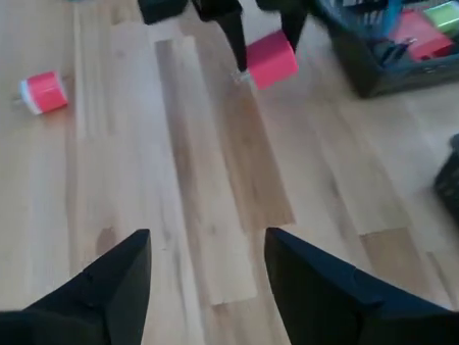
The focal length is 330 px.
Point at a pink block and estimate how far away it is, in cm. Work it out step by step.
Pixel: (272, 65)
Endpoints: (249, 70), (292, 49)
Apparent span = √((292 − 249)² + (70 − 49)²) = 48 px
Physical span ≈ 3.8 cm
Distance = focal length × physical span / apparent span = 330 × 3.8 / 48 = 26.1 cm
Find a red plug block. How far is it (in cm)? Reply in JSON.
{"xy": [431, 46], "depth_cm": 29.8}
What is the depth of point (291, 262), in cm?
8.5
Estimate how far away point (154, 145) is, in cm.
30.7
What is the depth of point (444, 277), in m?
0.240
